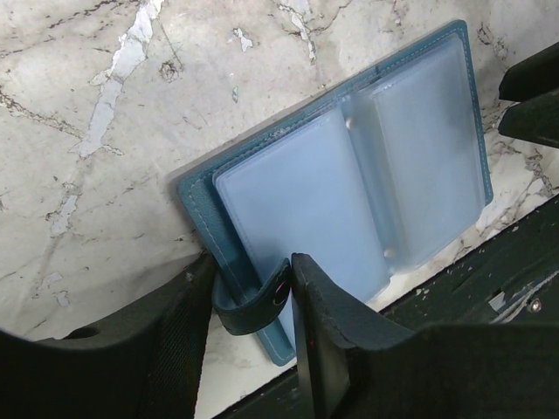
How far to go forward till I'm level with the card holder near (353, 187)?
1.3 inches.

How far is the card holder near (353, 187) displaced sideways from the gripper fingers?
Roughly 1.7 inches to the right.

